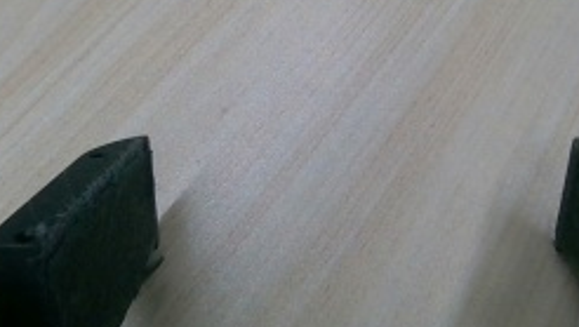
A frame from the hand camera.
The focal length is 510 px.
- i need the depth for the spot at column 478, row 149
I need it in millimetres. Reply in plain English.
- The distance between the lens and the spot at column 478, row 149 is 111 millimeters.
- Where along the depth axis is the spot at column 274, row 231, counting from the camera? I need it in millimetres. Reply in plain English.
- The scene depth at the spot at column 274, row 231 is 106 millimeters.
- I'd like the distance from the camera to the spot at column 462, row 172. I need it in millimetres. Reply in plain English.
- Measured from the camera, the spot at column 462, row 172 is 109 millimeters away.
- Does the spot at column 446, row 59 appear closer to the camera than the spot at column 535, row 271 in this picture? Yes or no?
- No
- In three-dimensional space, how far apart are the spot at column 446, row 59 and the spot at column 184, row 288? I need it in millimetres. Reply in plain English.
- Going straight from the spot at column 446, row 59 to the spot at column 184, row 288 covers 79 millimeters.
